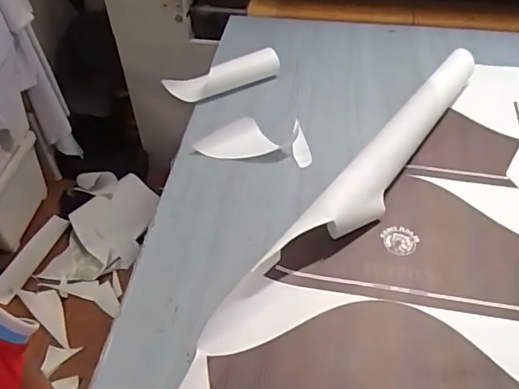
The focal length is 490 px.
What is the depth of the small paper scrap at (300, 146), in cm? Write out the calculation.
Endpoints: (294, 122), (309, 165)
Actual span ≈ 10.2 cm
Apparent span = √((309 - 294)² + (165 - 122)²) = 46 px
Distance from the camera = focal length · actual span / apparent span = 490 · 10.2 / 46 = 108.7 cm
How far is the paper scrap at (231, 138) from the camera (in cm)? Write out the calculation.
Endpoints: (192, 145), (279, 148)
Actual span ≈ 19.3 cm
Apparent span = √((279 - 192)² + (148 - 145)²) = 87 px
Distance from the camera = focal length · actual span / apparent span = 490 · 19.3 / 87 = 108.7 cm
